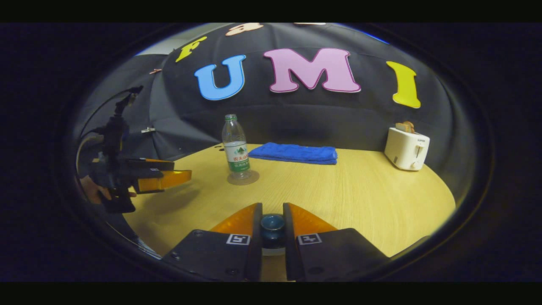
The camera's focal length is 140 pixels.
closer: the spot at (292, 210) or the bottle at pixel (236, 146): the spot at (292, 210)
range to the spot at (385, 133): 47 cm
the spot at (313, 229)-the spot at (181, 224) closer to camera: the spot at (313, 229)
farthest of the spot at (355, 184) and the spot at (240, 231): the spot at (355, 184)
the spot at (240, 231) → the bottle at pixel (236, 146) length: 30 cm
